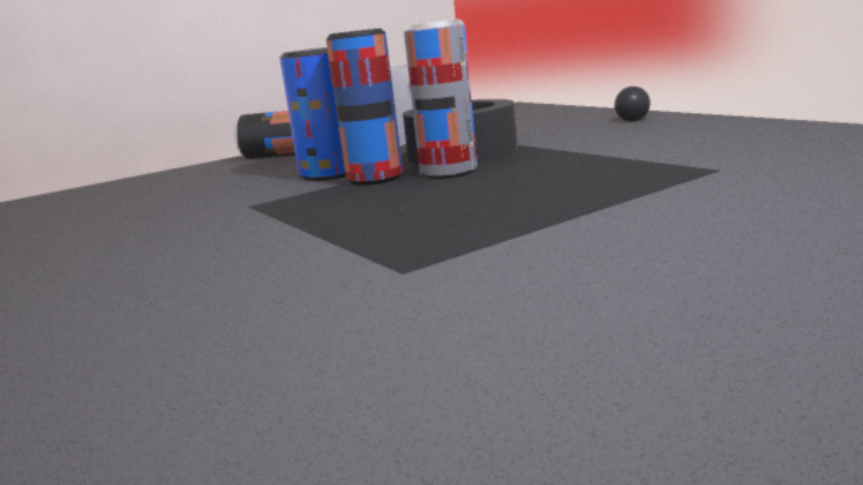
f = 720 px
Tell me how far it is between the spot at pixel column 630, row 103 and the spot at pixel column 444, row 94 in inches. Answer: 11.0
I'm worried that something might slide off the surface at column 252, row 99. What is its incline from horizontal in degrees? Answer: 90
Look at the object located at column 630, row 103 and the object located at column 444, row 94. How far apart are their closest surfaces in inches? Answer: 9.1
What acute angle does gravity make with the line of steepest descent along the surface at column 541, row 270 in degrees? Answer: 90
